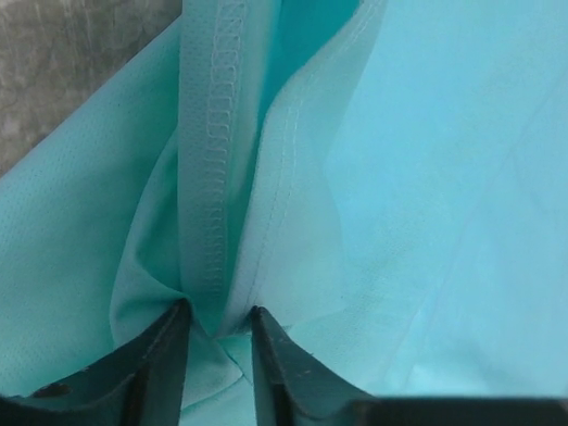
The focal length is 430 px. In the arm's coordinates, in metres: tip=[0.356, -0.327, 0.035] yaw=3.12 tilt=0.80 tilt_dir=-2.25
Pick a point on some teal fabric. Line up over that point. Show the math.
Teal fabric: pixel (362, 171)
Spot straight below the gripper: (219, 314)
Offset right in the image ≈ 0.079 m
Offset up in the image ≈ 0.046 m
Image right, in the arm's axes = (cos(yaw), sin(yaw)) = (cos(3.12), sin(3.12)) = (-1.000, 0.022)
Image up, in the arm's axes = (-sin(yaw), cos(yaw)) = (-0.022, -1.000)
Move = offset right × image right + offset up × image up = 0.079 × (-1.000, 0.022) + 0.046 × (-0.022, -1.000) = (-0.080, -0.044) m
Goal = tip + move = (0.356, -0.327) + (-0.080, -0.044) = (0.276, -0.371) m
Length of the move = √((-0.080)² + (-0.044)²) = 0.091 m
Lined up already (within 0.02 m)? 0.091 ≥ 0.02, so no
